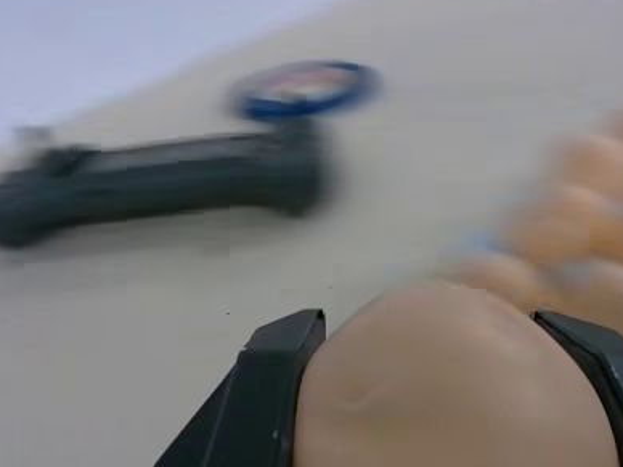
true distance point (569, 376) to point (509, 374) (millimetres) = 8
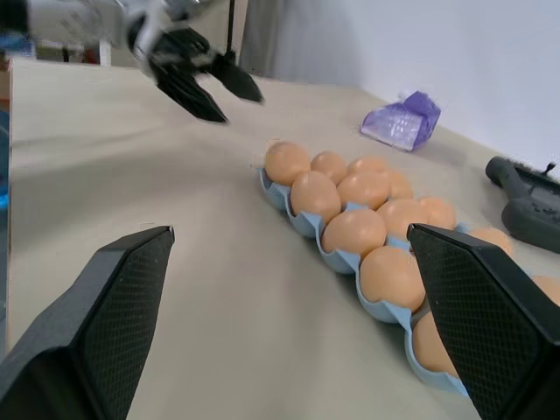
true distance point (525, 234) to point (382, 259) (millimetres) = 256
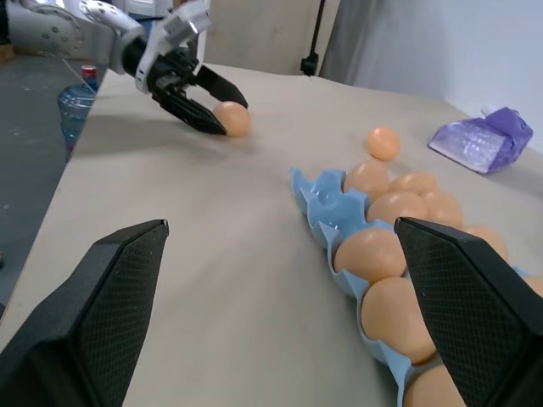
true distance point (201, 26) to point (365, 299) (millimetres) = 282
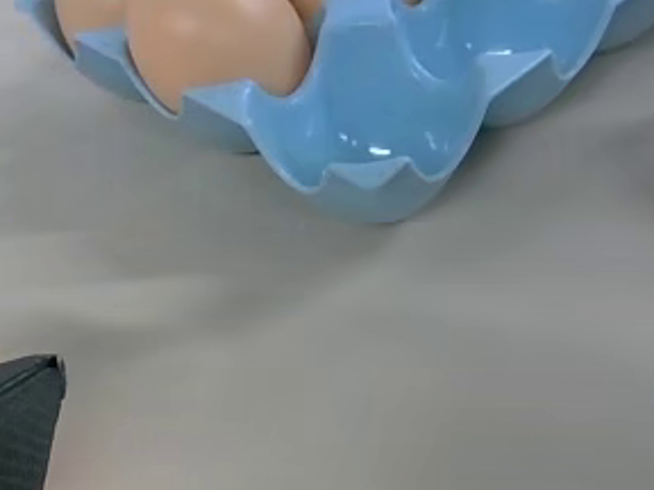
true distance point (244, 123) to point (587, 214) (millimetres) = 82
